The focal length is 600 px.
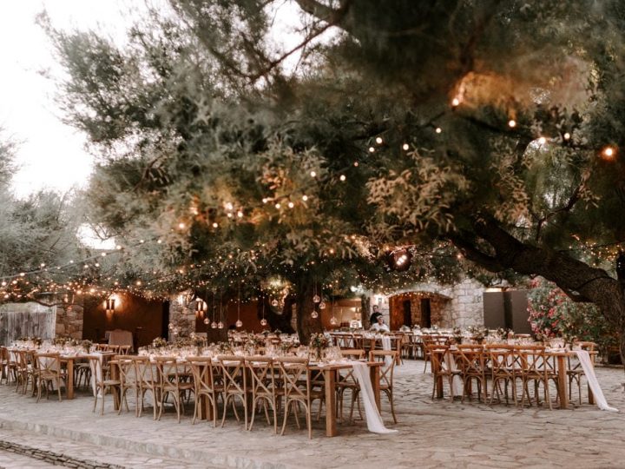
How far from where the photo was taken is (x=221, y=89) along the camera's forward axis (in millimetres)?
3142

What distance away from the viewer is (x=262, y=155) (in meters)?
3.12

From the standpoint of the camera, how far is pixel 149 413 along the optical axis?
8357mm

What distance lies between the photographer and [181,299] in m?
20.3

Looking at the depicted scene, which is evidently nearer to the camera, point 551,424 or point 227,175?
point 227,175

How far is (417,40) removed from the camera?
2637 millimetres

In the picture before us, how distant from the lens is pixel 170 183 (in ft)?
11.2

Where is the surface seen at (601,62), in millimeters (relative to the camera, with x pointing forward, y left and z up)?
(3294, -1590, 950)

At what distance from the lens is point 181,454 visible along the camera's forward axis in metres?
6.05

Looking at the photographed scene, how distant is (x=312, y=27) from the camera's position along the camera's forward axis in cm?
302

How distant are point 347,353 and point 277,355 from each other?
908mm

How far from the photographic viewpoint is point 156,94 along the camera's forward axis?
333 centimetres

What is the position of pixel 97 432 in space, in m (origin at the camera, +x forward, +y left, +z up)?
(7.05, 2.54, -2.34)

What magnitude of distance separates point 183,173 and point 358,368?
172 inches

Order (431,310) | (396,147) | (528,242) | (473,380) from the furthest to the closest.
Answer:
(431,310) → (473,380) → (528,242) → (396,147)

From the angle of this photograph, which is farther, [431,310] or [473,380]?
[431,310]

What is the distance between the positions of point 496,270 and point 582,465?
1862mm

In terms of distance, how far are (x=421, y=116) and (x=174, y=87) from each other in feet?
4.36

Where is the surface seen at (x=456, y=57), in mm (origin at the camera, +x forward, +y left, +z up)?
(2772, -667, 820)

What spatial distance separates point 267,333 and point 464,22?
14536mm

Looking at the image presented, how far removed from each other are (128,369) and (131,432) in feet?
5.00

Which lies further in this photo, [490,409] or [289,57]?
[490,409]

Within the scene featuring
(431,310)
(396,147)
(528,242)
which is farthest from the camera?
(431,310)
